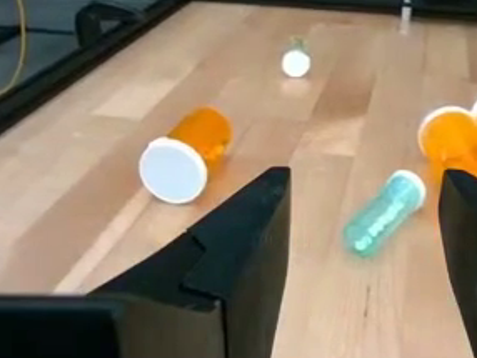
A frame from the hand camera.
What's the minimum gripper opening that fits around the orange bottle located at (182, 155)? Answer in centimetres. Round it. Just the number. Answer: 4
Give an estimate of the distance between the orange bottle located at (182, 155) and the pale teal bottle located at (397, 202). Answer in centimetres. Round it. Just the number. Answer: 14
